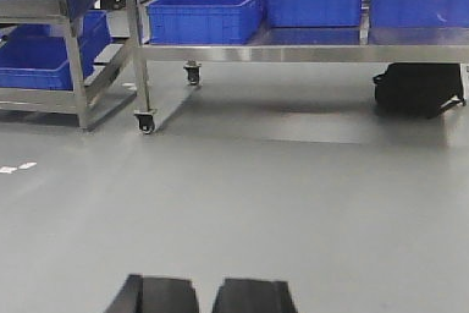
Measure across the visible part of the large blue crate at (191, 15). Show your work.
True span ≈ 48.6 cm
Edges: (149, 15), (263, 15)
Span in pixels = 263 − 149 = 114 px
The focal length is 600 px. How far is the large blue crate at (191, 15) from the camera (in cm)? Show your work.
Depth = focal length × true span / span in pixels = 600 × 48.6 / 114 = 255.8 cm
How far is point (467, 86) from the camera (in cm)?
276.5
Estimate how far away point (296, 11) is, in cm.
252.5
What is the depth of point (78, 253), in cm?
175.9
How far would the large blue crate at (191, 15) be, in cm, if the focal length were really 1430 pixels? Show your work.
Depth = focal length × true span / span in pixels = 1430 × 48.6 / 114 = 609.6 cm
